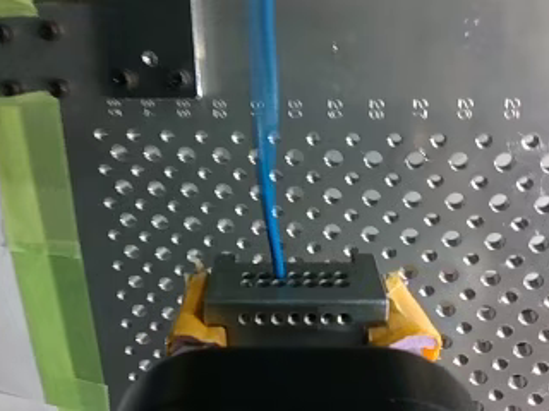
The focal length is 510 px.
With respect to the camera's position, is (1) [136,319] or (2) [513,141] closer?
(2) [513,141]

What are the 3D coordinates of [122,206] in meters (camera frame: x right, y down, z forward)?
(-0.088, 0.001, 0.301)

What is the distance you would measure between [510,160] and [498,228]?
0.034 m

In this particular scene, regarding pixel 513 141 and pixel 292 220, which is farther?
pixel 292 220

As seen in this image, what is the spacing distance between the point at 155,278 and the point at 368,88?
0.166m

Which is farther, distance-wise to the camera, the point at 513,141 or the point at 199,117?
the point at 199,117

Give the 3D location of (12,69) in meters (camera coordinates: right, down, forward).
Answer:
(-0.144, -0.075, 0.291)

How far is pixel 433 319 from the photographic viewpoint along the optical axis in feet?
0.896

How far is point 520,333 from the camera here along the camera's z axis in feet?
0.864

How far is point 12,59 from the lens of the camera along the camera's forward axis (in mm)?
289

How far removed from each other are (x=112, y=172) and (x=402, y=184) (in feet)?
0.527

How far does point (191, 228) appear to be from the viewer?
0.967ft

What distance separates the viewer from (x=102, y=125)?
0.947ft

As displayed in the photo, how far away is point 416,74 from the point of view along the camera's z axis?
0.239m

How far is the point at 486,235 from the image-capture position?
0.253m

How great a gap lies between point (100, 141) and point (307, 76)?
123mm

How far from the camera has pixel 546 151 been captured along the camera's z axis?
23.5cm

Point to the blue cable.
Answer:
[263,129]
